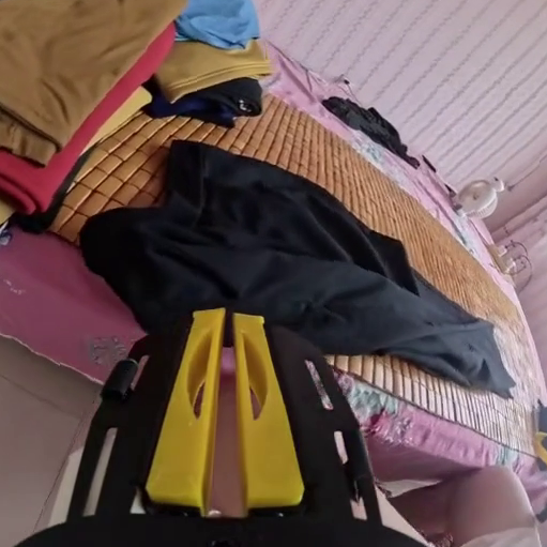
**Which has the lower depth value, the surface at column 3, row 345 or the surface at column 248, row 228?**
The surface at column 248, row 228

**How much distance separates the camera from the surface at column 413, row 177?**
171.8 cm

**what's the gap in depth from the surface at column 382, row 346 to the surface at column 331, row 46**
162.1 cm

